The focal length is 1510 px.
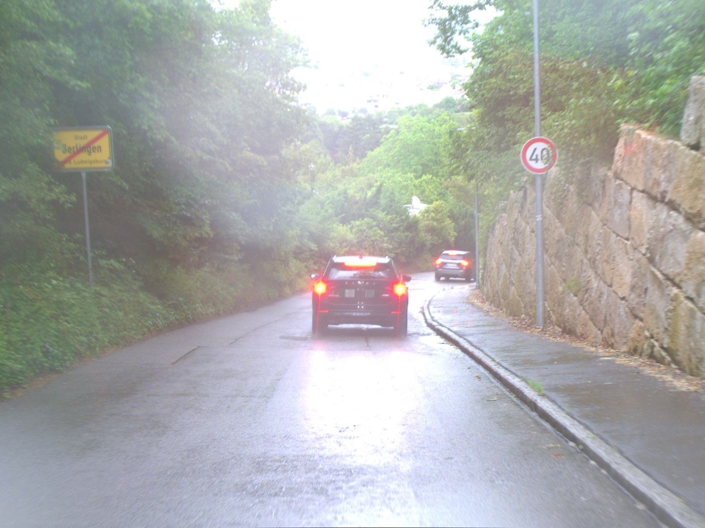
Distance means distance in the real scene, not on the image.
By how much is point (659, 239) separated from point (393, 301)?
930 cm

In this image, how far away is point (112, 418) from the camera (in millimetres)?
12989

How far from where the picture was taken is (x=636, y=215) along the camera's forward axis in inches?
756

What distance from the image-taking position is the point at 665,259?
16876 mm

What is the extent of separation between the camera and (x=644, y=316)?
59.4ft

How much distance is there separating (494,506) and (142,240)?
21243 millimetres

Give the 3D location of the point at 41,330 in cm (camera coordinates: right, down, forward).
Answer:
(-352, 75, 1710)

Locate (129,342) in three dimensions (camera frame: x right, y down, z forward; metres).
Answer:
(-3.25, 1.14, 22.04)

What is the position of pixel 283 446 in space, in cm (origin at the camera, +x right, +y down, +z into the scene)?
(-51, 134, 1113)

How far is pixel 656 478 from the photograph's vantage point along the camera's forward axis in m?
9.16

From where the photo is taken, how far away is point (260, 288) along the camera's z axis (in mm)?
42131

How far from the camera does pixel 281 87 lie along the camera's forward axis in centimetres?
4552

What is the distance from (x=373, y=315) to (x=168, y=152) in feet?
16.6

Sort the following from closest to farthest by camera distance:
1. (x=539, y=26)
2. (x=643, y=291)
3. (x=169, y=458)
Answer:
(x=169, y=458), (x=643, y=291), (x=539, y=26)

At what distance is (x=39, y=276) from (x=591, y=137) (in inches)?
324

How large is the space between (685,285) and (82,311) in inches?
321

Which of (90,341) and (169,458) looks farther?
(90,341)

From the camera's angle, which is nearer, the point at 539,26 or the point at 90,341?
the point at 90,341

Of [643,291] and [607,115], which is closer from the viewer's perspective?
[643,291]

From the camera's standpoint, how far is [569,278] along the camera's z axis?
24.6 meters

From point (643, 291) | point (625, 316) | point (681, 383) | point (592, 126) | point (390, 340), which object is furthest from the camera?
point (390, 340)

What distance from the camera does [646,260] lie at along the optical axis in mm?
18348

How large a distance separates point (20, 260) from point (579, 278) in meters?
8.94
